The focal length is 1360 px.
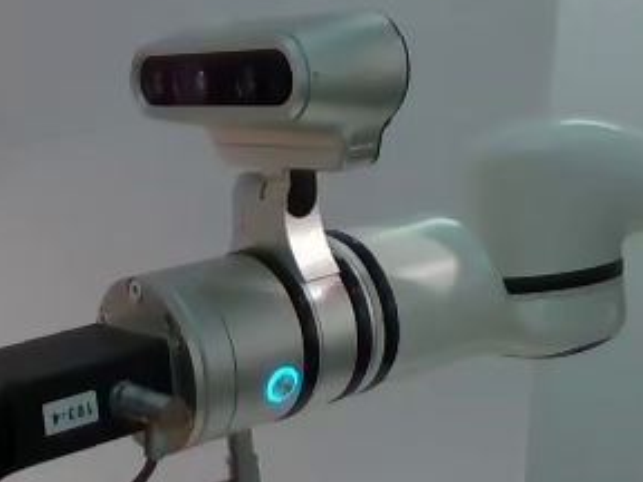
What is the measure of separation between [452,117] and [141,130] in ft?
0.678

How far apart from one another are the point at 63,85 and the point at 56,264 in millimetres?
123

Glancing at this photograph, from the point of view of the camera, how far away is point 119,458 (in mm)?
900

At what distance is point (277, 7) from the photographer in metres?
0.911

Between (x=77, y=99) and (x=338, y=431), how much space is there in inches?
11.29

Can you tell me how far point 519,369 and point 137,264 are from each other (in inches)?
10.25

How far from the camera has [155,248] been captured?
909 millimetres

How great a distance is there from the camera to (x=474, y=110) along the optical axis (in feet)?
2.923

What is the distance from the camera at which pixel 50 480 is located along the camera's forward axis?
90.5 cm

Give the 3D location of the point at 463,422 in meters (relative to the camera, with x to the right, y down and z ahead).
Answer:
(0.091, 0.117, 0.878)

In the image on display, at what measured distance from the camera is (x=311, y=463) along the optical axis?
88.5 cm

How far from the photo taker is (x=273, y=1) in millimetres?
911

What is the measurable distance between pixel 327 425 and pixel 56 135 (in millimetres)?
270

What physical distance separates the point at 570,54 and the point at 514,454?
197.6 centimetres

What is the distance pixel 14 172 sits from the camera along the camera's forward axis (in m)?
0.925

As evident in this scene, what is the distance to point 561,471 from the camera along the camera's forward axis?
2.708 meters

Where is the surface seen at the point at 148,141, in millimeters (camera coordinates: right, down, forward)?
(-117, -67, 915)

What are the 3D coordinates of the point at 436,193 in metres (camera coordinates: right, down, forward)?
(0.074, -0.031, 0.890)
